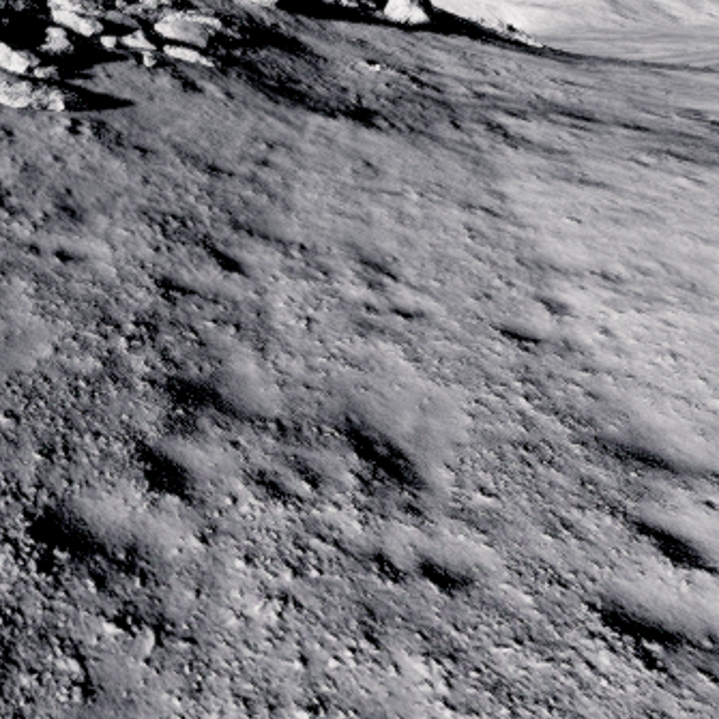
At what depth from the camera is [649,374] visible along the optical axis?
8144 mm

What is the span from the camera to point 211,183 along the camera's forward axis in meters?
11.1

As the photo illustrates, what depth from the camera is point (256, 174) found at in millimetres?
11873

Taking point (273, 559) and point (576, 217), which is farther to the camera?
point (576, 217)

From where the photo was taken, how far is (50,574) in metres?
4.28

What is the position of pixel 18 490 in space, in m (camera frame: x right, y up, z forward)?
(-2.61, -0.99, 4.84)

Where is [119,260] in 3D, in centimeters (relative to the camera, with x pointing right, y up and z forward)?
(-299, 120, 835)

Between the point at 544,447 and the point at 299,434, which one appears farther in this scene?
the point at 544,447

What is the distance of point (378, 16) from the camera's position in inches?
1271

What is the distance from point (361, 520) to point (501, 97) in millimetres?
17329

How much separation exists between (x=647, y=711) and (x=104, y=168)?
9.97 m

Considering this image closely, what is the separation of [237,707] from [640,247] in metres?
9.39

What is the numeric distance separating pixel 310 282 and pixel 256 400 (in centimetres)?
275

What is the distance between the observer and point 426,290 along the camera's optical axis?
922 centimetres

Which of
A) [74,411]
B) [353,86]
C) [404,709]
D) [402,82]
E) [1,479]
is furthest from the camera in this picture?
[402,82]

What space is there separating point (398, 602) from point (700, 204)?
1053 centimetres

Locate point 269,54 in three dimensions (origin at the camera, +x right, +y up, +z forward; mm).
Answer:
(-2618, 8169, 19764)

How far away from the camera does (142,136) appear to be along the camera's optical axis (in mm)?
12203

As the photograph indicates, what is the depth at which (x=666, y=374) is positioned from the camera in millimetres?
8160

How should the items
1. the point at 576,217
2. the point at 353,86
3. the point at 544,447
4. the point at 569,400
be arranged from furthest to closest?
the point at 353,86
the point at 576,217
the point at 569,400
the point at 544,447

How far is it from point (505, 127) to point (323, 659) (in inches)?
594

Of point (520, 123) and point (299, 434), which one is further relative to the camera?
point (520, 123)

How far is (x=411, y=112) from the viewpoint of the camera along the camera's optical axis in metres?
17.3
